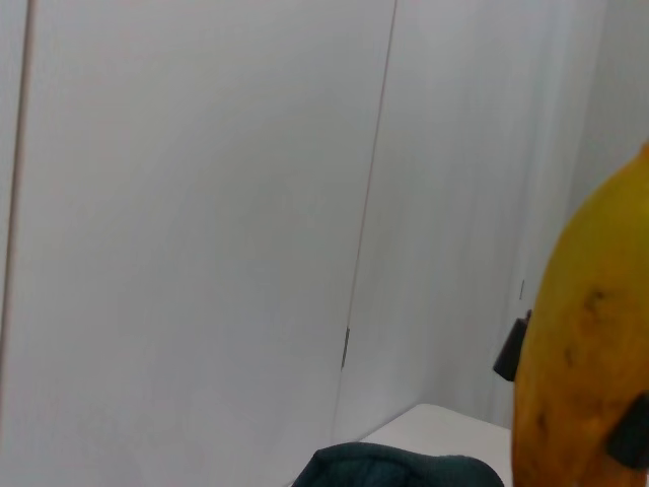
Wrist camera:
Q1. Is pixel (39, 297) further back in the scene than pixel (285, 342)?
A1. Nope.

Q2. What's the camera's distance to pixel (550, 138)?
A2. It's about 125.0cm away.

Q3. Given 71cm, is pixel (647, 76) nearer the camera than that?
A3. Nope.

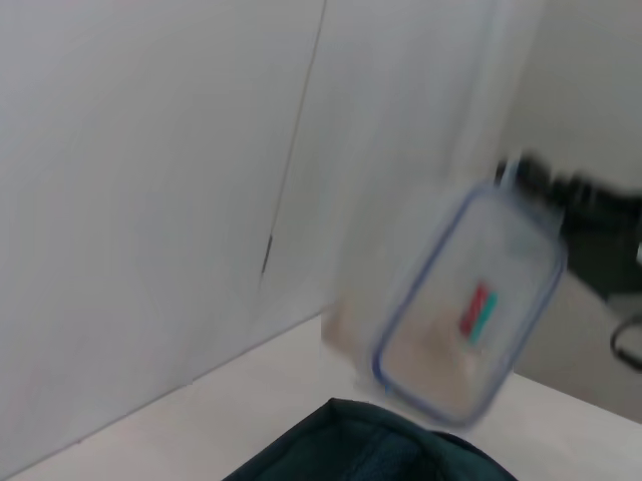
Q4. Is pixel (283, 219) further back in the scene than pixel (141, 201)?
A4. Yep.

Q5. What's the camera's distance to pixel (563, 27)?
A5. It's about 151.9cm away.

Q6. Given 120cm, is pixel (286, 34) nearer the camera than that?
A6. Yep.

